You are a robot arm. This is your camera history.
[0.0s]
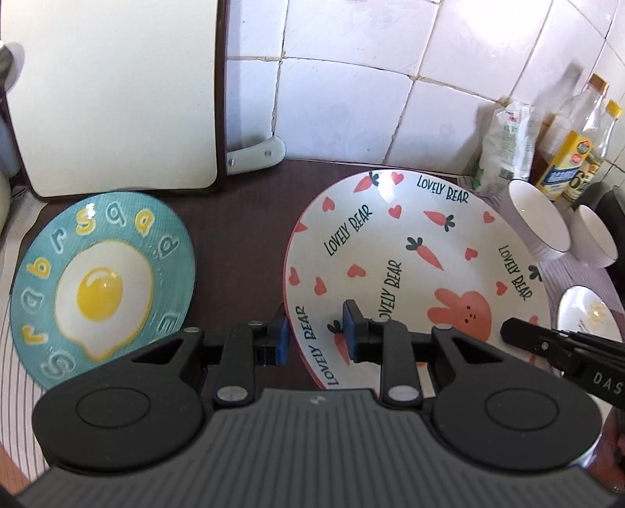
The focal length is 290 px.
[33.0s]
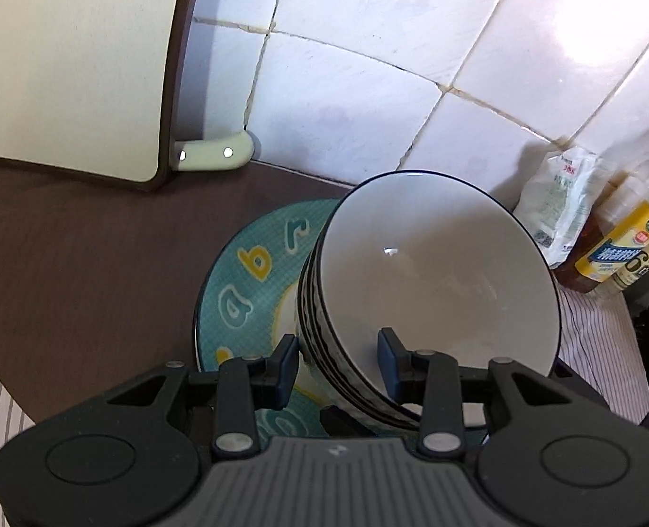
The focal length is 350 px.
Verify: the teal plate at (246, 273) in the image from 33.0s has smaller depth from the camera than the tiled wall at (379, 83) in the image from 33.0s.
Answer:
Yes.
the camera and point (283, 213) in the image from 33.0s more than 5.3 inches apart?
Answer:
Yes.
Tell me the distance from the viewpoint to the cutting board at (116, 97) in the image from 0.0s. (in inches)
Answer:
Roughly 7.6 inches from the viewpoint.
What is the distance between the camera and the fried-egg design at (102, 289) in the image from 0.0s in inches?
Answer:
About 8.0 inches.
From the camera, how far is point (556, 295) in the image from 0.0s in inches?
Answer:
11.6 inches from the camera.
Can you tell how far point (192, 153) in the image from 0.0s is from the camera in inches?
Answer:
It's about 9.9 inches away.
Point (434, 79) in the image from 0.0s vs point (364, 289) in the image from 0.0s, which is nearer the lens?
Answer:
point (364, 289) in the image from 0.0s
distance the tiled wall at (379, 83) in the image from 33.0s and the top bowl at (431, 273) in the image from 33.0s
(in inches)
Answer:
Roughly 6.5 inches in a straight line.
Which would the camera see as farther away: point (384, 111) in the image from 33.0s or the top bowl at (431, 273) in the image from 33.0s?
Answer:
That's point (384, 111) in the image from 33.0s.
